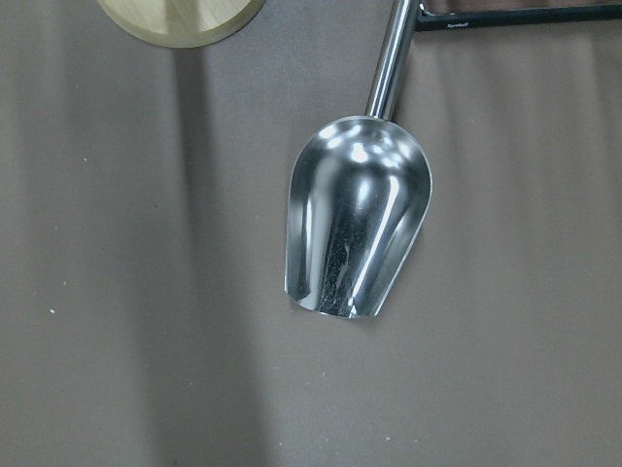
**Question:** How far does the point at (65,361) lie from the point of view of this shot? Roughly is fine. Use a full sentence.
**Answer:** The image puts the point at (65,361) at a depth of 344 millimetres.

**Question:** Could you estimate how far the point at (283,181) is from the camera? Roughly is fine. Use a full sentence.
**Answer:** The point at (283,181) has a depth from the camera of 348 millimetres.

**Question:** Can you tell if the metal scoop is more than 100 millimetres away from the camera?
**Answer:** Yes.

